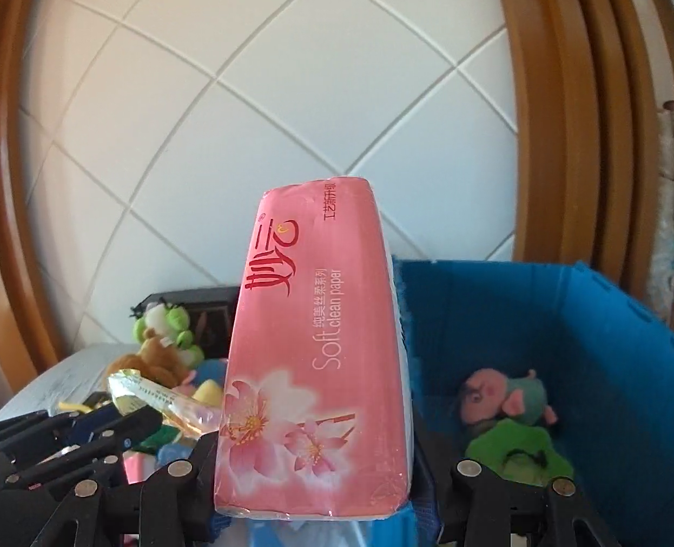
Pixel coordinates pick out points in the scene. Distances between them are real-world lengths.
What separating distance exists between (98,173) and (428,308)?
92.1 centimetres

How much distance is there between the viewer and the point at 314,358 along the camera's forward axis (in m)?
0.09

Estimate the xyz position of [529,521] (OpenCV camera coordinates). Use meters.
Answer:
(0.050, 0.060, 0.056)

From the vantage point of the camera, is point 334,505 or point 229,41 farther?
point 229,41

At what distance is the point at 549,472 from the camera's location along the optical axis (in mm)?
389

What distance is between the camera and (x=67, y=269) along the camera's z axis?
2.713ft

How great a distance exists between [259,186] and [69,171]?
24.48 inches

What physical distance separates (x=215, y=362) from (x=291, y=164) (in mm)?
481

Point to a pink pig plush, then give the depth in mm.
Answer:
(504, 395), 522 mm

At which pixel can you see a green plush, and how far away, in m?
[520,444], 0.429 m

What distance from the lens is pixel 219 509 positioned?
6.3 cm

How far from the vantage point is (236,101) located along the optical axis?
0.71 meters

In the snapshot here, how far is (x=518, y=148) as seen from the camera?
2.206 ft

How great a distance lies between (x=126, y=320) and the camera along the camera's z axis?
0.89m

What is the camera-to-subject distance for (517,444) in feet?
1.41

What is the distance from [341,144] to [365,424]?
0.75 m

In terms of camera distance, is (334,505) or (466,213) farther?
(466,213)

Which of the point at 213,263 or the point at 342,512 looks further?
the point at 213,263

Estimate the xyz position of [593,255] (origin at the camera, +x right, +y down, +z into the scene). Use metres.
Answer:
(0.670, -0.070, 0.685)
